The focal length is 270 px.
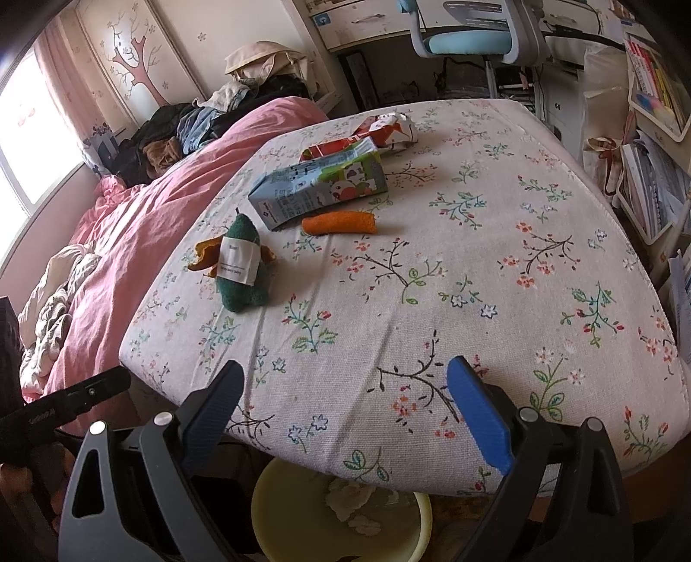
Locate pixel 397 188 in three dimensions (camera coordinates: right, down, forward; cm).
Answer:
(4.8, -9.4, 22.9)

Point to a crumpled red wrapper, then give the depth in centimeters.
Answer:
[389, 128], 24.8 centimeters

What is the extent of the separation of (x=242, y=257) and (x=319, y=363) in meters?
0.094

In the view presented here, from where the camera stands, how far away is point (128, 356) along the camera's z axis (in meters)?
0.218

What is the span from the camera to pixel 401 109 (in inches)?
14.21

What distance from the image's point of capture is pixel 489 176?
0.195 meters

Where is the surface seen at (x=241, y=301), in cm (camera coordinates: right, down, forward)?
(-7.8, 0.9, 19.0)

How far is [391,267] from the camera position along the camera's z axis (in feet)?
0.564

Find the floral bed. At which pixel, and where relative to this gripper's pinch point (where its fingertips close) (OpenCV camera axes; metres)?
(432, 268), offset (0.053, -0.050, 0.030)

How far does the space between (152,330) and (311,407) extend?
21.1cm

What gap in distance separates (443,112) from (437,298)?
335 mm

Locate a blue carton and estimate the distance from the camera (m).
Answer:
(320,190), 0.217 m

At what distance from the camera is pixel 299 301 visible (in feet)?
0.591

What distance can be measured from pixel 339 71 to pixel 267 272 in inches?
45.94

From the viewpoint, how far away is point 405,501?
334mm

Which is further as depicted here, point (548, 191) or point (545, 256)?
point (548, 191)

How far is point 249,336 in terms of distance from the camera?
0.176 m

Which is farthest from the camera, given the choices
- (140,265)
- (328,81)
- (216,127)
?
(328,81)

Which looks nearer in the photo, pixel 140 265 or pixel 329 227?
pixel 329 227

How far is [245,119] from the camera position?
1.966 ft

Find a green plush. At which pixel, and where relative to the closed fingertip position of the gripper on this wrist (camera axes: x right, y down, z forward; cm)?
(242, 268), offset (-7.5, -5.2, 5.1)
